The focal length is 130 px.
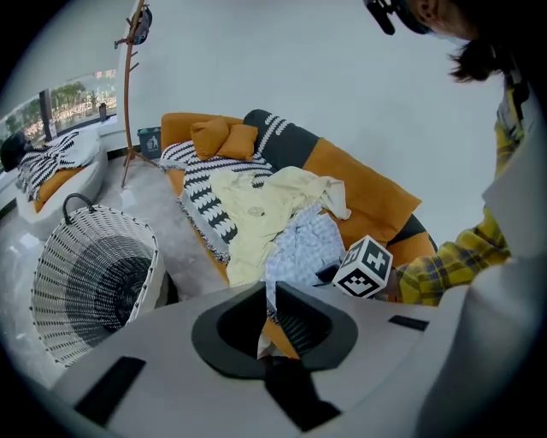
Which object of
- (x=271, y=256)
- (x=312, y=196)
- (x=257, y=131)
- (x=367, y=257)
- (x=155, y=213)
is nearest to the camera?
(x=367, y=257)

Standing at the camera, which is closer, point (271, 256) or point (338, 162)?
point (271, 256)

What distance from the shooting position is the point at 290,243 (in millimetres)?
362

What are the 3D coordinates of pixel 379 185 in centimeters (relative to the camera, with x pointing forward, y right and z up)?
(40.2, 42.2, 13.2)

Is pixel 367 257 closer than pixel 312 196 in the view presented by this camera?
Yes

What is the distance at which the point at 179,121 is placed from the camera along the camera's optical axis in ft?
1.691

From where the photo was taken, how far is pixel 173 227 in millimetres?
645

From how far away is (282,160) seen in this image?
2.421ft

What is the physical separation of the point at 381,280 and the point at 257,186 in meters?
0.514

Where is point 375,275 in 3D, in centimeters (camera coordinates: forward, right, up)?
(15.5, 15.9, -8.5)

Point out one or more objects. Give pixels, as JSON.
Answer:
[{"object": "coat stand", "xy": [126, 86]}, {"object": "basket", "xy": [90, 283]}]

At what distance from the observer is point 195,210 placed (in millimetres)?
382

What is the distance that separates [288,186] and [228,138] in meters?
0.481

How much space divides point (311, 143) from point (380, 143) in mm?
350

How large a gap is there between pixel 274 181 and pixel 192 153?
0.453 metres

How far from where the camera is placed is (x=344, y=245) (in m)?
0.408

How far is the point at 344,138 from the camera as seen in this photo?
56.0 cm

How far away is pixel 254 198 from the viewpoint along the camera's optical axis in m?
0.422
